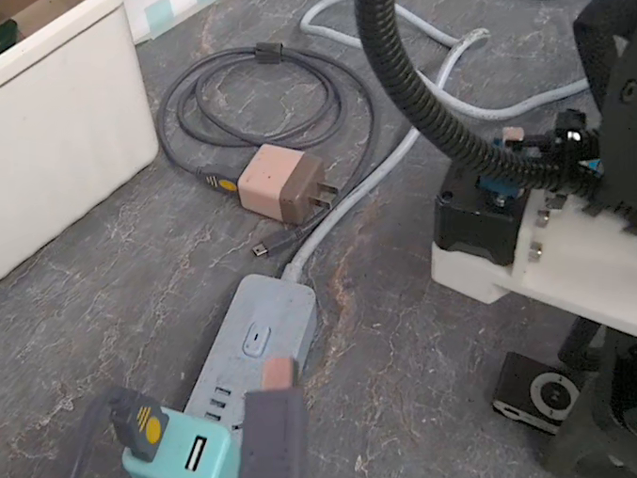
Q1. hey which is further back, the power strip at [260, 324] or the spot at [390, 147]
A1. The spot at [390, 147].

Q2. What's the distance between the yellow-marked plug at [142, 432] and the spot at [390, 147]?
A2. 28.1 centimetres.

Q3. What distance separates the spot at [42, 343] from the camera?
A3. 36.3 centimetres.

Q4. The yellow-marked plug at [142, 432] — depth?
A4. 23.0 centimetres.

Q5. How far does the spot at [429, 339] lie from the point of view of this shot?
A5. 35.5 centimetres.

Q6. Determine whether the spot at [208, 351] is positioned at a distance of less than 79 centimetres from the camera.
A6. Yes.

